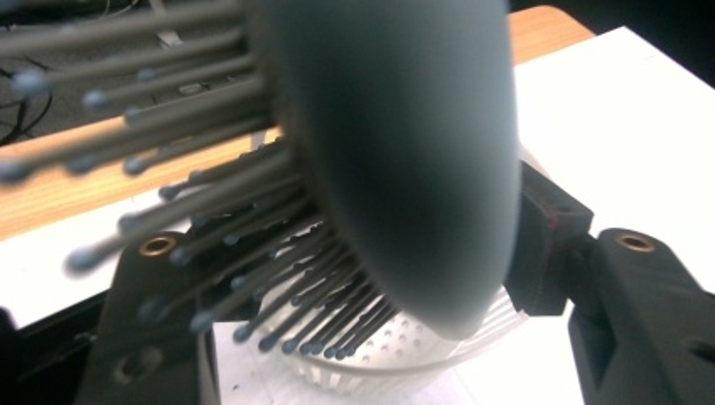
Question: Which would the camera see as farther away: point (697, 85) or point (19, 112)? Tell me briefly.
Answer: It's point (19, 112).

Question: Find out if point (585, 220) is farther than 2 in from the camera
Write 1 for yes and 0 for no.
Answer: 1

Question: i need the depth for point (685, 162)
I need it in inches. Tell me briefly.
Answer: 12.1 in.

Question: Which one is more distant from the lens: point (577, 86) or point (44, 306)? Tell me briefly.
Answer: Probably point (577, 86).

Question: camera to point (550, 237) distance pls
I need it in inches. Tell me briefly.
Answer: 3.4 in, roughly.

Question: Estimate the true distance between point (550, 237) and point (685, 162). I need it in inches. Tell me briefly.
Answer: roughly 12.8 in

